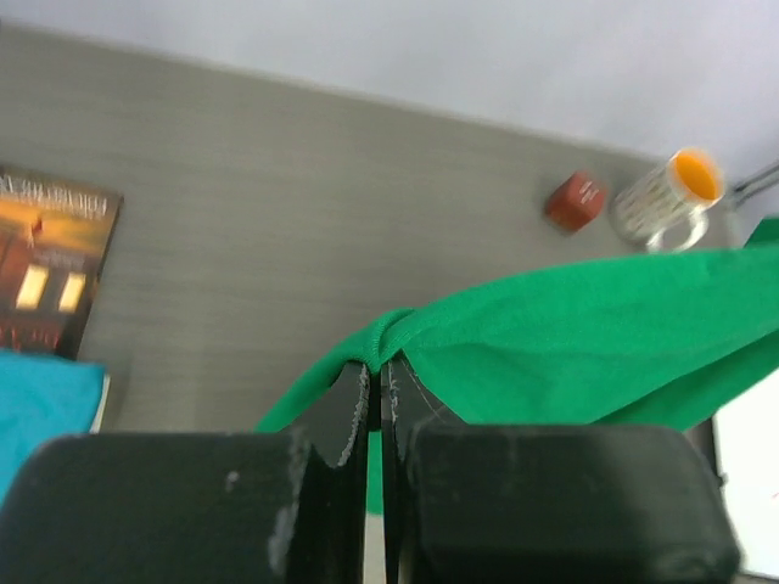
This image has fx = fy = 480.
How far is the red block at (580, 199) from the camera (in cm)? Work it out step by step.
True size ≈ 7.6 cm
Endpoints: (556, 223), (596, 184)
Apparent size = √((596 - 556)² + (223 - 184)²) = 56 px
Depth = focal length × true size / apparent size = 480 × 7.6 / 56 = 65.1 cm
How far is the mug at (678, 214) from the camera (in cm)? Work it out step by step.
True size ≈ 11.4 cm
Endpoints: (649, 173), (697, 240)
Apparent size = √((697 - 649)² + (240 - 173)²) = 82 px
Depth = focal length × true size / apparent size = 480 × 11.4 / 82 = 66.7 cm
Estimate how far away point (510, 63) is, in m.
0.626
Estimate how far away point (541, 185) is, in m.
0.723
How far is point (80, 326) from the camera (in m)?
0.478
